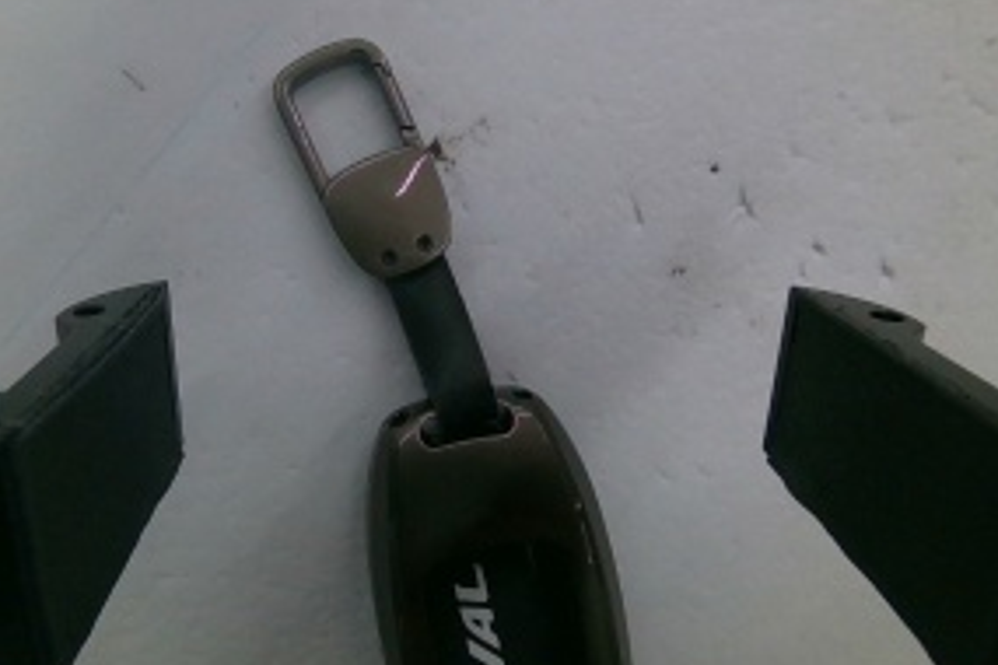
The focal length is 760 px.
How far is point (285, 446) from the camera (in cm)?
14.1
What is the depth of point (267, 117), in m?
0.140
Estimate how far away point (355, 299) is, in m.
0.141
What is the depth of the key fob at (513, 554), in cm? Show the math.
Physical size ≈ 4.0 cm
Edges: (371, 575), (607, 541)
Size in the image = √((607 - 371)² + (575 - 541)²) = 238 px
Depth = focal length × physical size / size in the image = 760 × 4.0 / 238 = 12.8 cm
